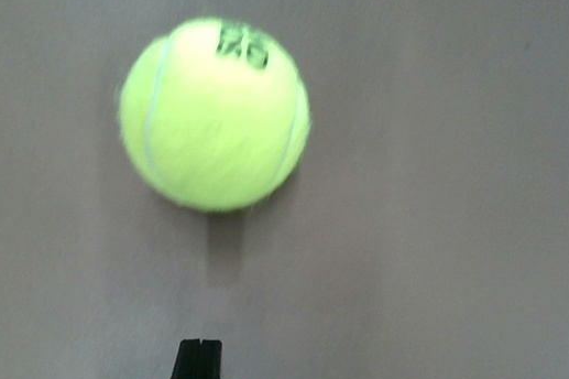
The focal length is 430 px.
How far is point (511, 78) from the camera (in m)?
0.195
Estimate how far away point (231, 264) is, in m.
0.201
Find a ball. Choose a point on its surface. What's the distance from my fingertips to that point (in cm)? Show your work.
Where the fingertips would meet: at (201, 365), depth ~ 16.4 cm
Ball: at (216, 114), depth ~ 13.5 cm
Ahead = object depth - fingertip depth = 13.5 - 16.4 = -2.9 cm
Right of the fingertips ~ 0.7 cm
Down from the fingertips ~ -9.1 cm
Total distance = sqrt(ahead**2 + right**2 + down**2) = sqrt((-2.9)**2 + 0.7**2 + (-9.1)**2) = 9.6 cm
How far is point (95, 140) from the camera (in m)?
0.191
